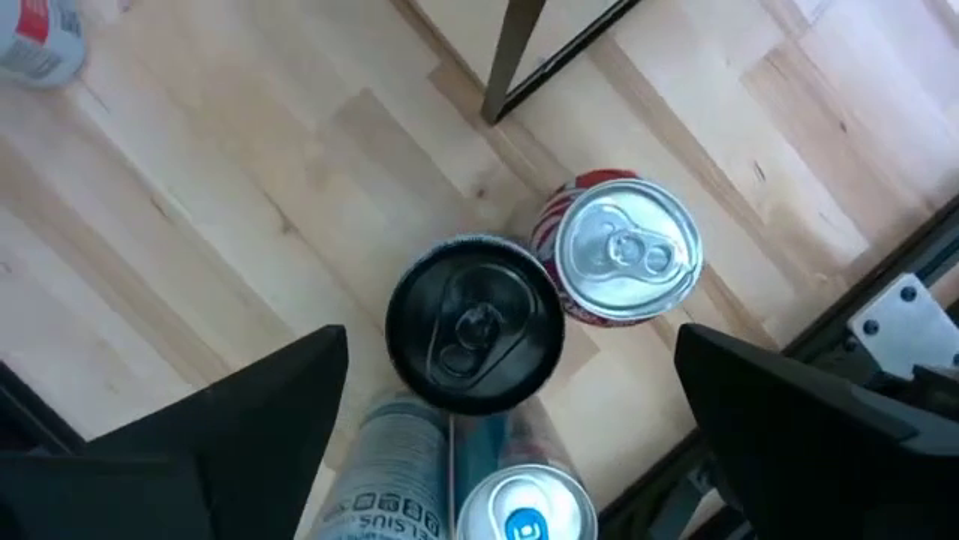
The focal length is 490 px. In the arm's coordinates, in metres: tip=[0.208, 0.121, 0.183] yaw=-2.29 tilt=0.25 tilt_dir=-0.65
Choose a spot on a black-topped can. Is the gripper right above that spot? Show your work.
Black-topped can: pixel (475, 321)
Going straight down, the gripper lands at: (514, 313)
Offset right in the image ~ -0.011 m
Offset up in the image ~ -0.002 m
Image right, in the arm's axes = (cos(yaw), sin(yaw)) = (cos(-2.29), sin(-2.29)) = (-0.659, -0.752)
Image up, in the arm's axes = (-sin(yaw), cos(yaw)) = (0.752, -0.659)
Move = offset right * image right + offset up * image up = -0.011 * (-0.659, -0.752) + (-0.002) * (0.752, -0.659) = (0.006, 0.010) m
New position = tip + move = (0.208, 0.121) + (0.006, 0.010) = (0.214, 0.131) m
Distance to move = sqrt(0.006**2 + 0.010**2) = 0.012 m
Lined up (within 0.02 m)? 0.012 < 0.02, so yes
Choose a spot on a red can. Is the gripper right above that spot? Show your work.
Red can: pixel (628, 249)
Going straight down, the gripper lands at: (514, 313)
Offset right in the image ~ 0.043 m
Offset up in the image ~ 0.018 m
Image right, in the arm's axes = (cos(yaw), sin(yaw)) = (cos(-2.29), sin(-2.29)) = (-0.659, -0.752)
Image up, in the arm's axes = (-sin(yaw), cos(yaw)) = (0.752, -0.659)
Move = offset right * image right + offset up * image up = 0.043 * (-0.659, -0.752) + 0.018 * (0.752, -0.659) = (-0.015, -0.044) m
New position = tip + move = (0.208, 0.121) + (-0.015, -0.044) = (0.193, 0.077) m
Distance to move = sqrt((-0.015)**2 + (-0.044)**2) = 0.046 m
Lined up (within 0.02 m)? 0.046 >= 0.02, so no
